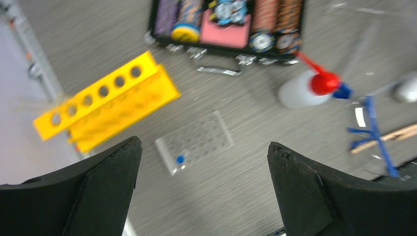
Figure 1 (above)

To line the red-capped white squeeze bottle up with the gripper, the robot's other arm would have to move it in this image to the left.
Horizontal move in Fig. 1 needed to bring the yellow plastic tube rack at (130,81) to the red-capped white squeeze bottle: right.
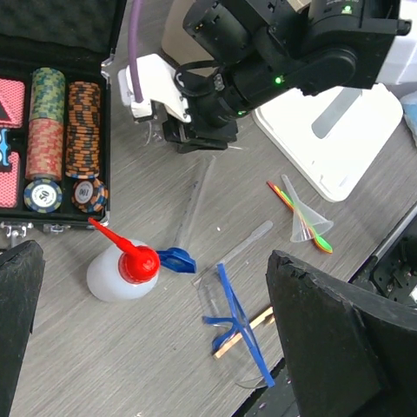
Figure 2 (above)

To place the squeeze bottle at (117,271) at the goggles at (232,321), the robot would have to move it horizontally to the right in the image.
